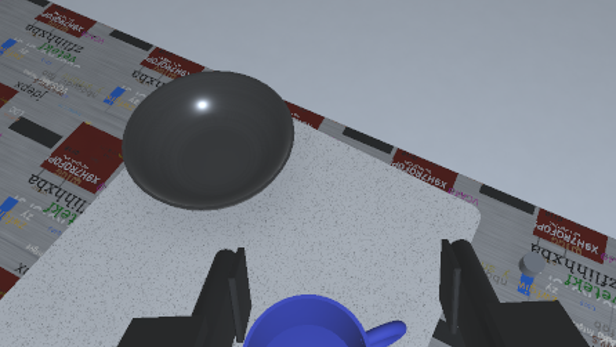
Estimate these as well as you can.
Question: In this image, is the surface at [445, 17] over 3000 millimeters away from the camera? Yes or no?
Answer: no

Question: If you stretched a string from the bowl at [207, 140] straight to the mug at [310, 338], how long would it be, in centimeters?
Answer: About 22.4 centimeters.

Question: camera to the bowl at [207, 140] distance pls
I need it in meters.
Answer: 0.509 meters.

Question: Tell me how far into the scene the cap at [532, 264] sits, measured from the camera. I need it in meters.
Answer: Depth: 0.430 meters.

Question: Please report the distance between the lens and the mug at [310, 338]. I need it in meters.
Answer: About 0.409 meters.

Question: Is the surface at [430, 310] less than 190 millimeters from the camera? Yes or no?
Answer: no

